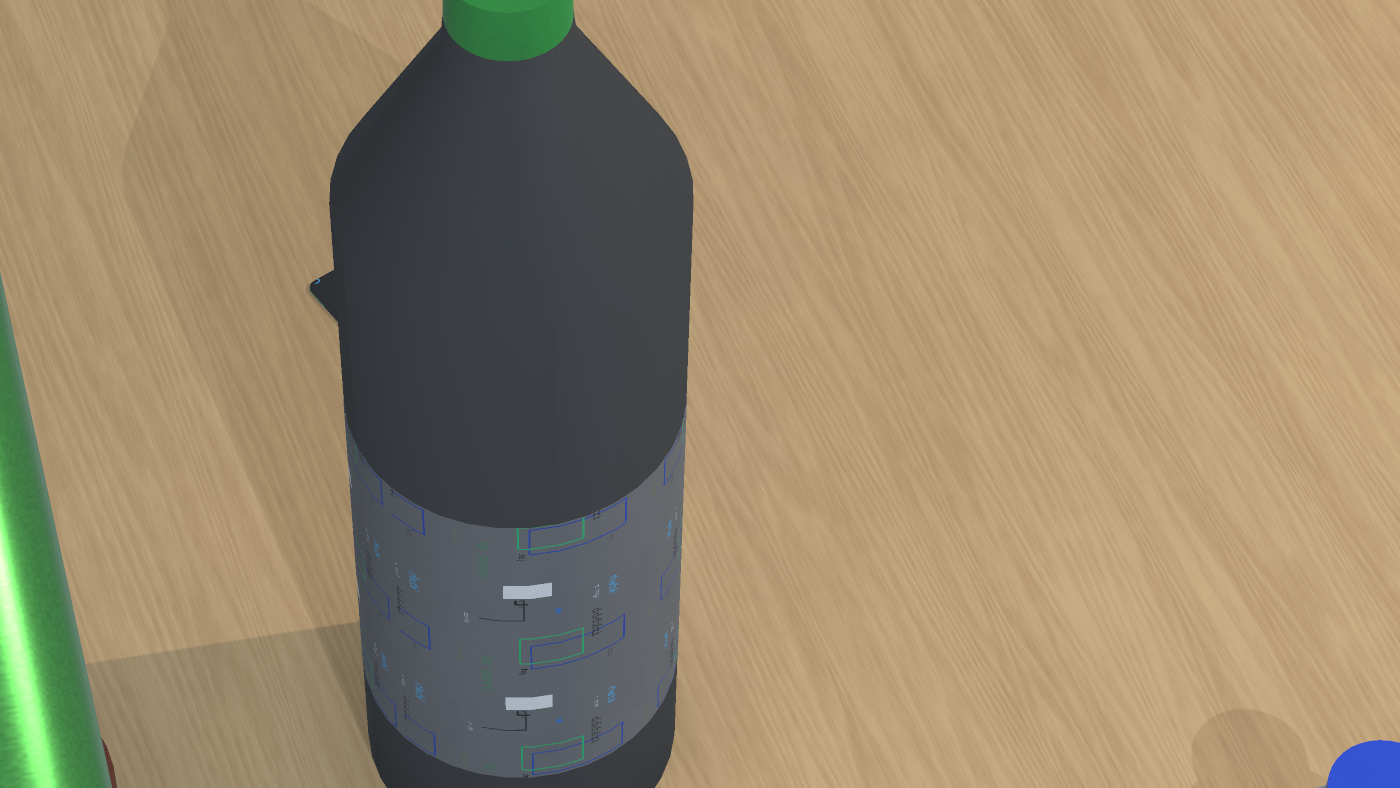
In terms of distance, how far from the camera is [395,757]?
3.658 feet

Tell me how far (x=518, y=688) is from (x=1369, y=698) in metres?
0.264

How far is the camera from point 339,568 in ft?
3.882

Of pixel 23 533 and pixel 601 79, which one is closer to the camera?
pixel 23 533

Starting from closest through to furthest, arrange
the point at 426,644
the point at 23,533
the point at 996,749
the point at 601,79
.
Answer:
the point at 23,533, the point at 601,79, the point at 426,644, the point at 996,749

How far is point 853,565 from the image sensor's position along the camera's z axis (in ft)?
3.899

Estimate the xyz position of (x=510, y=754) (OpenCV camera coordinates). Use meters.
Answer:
(-0.051, 0.097, 1.084)

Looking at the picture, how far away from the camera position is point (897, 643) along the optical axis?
1172 mm

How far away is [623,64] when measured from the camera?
131.0 cm

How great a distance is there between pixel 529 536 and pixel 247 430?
23.1 centimetres

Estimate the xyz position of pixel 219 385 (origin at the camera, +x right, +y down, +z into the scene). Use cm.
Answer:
(-14.7, -0.3, 122.4)

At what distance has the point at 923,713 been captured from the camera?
3.795 ft

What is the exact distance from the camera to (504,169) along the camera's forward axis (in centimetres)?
92.4

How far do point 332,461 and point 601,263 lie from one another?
285 millimetres

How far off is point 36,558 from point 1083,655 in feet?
2.127

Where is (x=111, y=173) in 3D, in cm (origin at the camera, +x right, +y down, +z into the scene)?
(-18.7, -7.0, 127.6)

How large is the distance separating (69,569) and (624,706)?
19.3 cm

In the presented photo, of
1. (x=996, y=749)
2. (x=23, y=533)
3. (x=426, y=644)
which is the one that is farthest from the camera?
(x=996, y=749)

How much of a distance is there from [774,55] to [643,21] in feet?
0.149

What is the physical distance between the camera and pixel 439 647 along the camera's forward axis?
105.2 centimetres

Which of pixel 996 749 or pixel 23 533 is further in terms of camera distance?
pixel 996 749

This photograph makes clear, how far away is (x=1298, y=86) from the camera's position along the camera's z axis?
131.2 centimetres

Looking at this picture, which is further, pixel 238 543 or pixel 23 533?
pixel 238 543
